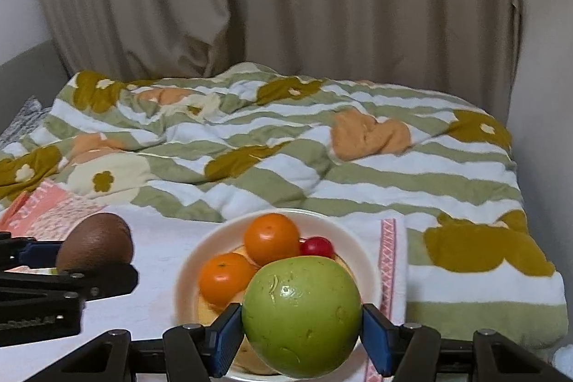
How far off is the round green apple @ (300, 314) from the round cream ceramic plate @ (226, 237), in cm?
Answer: Around 27.5 cm, point to point.
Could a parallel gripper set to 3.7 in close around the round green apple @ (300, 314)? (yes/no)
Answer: Yes.
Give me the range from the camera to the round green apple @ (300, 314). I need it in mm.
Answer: Depth: 118 mm.
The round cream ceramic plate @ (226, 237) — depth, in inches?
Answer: The depth is 15.0 in.
